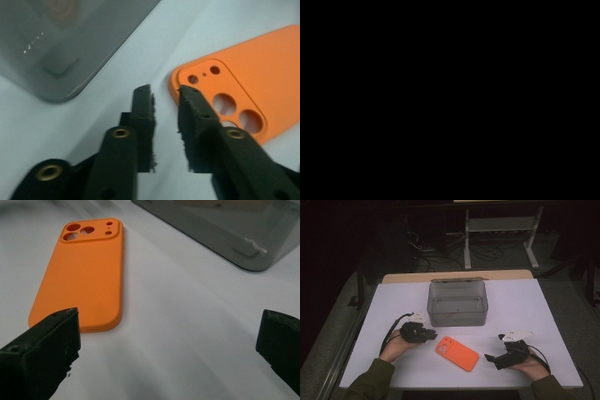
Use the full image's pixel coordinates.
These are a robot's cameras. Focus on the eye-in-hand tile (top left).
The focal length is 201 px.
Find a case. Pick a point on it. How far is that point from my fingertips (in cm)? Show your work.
Where the fingertips would meet: pixel (164, 102), depth ~ 11.4 cm
Case: pixel (266, 93), depth ~ 15.2 cm
Ahead = object depth - fingertip depth = 15.2 - 11.4 = 3.8 cm
Right of the fingertips ~ 8.1 cm
Down from the fingertips ~ -0.4 cm
Straight-line distance = sqrt(ahead**2 + right**2 + down**2) = sqrt(3.8**2 + 8.1**2 + (-0.4)**2) = 9.0 cm
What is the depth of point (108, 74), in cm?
15.7
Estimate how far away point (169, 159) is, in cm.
13.4
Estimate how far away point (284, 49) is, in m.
0.175
